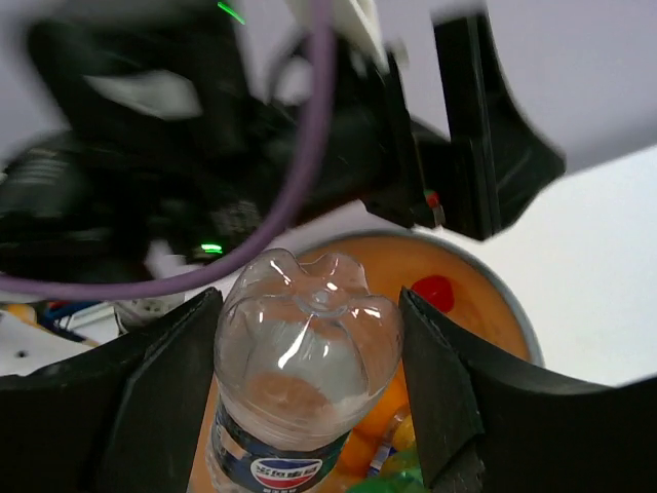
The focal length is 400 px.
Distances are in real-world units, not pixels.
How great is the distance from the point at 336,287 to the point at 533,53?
0.508 m

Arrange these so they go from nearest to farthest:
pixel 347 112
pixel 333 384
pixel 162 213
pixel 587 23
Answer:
pixel 333 384 → pixel 162 213 → pixel 347 112 → pixel 587 23

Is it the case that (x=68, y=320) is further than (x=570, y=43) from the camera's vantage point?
Yes

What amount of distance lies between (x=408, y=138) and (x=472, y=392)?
14.3cm

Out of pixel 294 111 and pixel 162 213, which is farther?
pixel 294 111

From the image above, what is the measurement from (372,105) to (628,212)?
496 millimetres

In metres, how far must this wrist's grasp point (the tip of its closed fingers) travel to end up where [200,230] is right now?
0.061

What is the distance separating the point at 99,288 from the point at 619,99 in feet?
2.195

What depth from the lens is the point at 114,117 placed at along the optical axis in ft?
0.459

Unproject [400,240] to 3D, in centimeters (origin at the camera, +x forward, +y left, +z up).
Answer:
(30.5, -5.5, 0.9)

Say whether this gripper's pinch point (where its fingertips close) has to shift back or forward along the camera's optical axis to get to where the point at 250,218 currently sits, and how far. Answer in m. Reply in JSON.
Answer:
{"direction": "forward", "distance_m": 0.030}

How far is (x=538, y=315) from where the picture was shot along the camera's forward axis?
1.577ft

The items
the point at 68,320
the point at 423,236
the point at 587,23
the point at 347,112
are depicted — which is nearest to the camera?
the point at 347,112

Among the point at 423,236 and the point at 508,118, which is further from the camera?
the point at 423,236

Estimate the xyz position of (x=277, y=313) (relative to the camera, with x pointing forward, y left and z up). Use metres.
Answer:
(0.133, 0.017, -0.020)

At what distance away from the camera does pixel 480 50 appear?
0.521 feet

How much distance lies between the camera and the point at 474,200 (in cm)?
18.1

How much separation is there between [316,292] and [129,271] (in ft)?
0.318

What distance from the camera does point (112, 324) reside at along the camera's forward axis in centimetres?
77.0

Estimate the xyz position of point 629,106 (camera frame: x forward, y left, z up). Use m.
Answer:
(0.560, -0.424, 0.206)

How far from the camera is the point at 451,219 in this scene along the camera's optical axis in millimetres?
200

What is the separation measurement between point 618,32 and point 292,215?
1.771ft

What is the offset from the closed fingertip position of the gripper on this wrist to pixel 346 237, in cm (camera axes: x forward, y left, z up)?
(17.4, -2.0, 2.8)

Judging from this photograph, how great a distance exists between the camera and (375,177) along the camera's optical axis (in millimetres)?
201

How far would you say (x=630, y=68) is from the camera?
0.521m

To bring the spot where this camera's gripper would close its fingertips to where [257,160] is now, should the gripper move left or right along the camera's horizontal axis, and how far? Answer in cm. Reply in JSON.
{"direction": "left", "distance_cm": 2.5}

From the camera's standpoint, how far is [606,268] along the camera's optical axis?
0.483 metres
